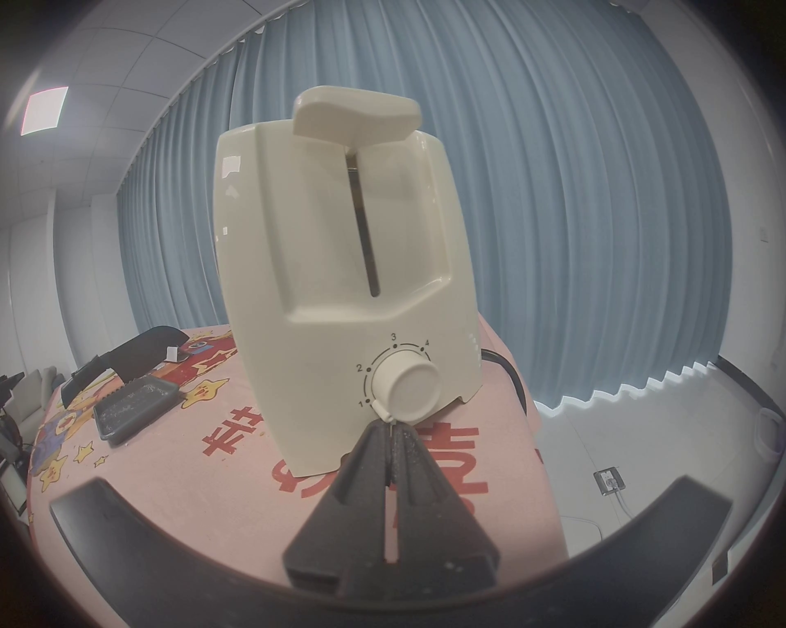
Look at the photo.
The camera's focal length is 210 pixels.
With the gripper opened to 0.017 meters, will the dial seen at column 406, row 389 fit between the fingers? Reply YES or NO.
NO

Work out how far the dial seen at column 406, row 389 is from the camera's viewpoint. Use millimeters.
From where the picture was taken, the dial seen at column 406, row 389 is about 82 millimeters away.

